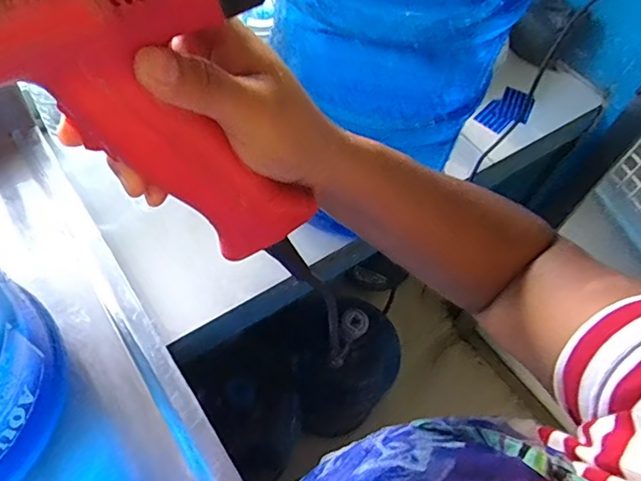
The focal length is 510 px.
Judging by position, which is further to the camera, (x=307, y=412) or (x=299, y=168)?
(x=307, y=412)

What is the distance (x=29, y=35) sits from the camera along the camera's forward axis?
0.533ft

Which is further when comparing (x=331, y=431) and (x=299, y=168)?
(x=331, y=431)

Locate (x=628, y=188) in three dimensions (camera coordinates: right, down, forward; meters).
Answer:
(1.016, -0.172, 1.755)

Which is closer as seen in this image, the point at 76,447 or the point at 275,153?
the point at 275,153

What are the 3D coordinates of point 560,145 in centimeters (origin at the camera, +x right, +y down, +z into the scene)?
(44.3, -17.6, 97.4)

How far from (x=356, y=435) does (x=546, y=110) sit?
2.626 feet

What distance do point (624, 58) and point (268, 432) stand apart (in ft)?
3.14

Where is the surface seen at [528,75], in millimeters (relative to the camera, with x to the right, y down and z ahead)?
(369, -295, 933)

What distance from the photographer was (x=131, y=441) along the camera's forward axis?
0.51m

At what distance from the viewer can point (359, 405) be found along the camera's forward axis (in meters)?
1.15

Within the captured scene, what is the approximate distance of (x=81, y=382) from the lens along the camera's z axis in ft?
1.73

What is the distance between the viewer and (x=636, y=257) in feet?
5.87

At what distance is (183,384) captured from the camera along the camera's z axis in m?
0.54

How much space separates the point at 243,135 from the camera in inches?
8.79

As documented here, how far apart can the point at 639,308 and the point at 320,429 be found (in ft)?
3.20

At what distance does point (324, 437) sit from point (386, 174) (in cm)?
100.2

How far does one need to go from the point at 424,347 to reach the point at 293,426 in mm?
436

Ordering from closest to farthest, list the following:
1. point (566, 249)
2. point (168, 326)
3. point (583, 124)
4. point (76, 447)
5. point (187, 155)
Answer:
point (187, 155) → point (566, 249) → point (76, 447) → point (168, 326) → point (583, 124)

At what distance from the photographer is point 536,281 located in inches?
13.60

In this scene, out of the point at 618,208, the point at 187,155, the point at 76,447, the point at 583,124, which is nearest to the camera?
the point at 187,155

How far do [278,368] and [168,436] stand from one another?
0.55 meters

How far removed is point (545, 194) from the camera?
3.755ft
